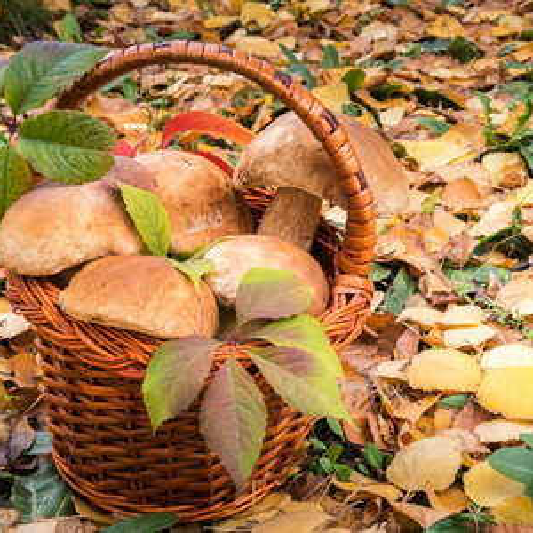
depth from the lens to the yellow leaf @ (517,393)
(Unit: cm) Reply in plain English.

It's roughly 77cm from the lens.

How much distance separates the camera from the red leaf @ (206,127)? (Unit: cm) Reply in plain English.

80cm.

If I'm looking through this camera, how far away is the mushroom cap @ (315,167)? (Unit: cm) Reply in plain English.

Roughly 71cm.

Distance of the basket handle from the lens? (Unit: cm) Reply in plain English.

That's 67cm.

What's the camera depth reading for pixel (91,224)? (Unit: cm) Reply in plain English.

I'd estimate 67cm.

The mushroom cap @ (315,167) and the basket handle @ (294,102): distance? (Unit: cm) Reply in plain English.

It's about 6cm.

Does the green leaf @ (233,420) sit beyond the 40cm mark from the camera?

Yes

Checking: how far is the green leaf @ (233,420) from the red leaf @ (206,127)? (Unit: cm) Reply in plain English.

I'd say 27cm.

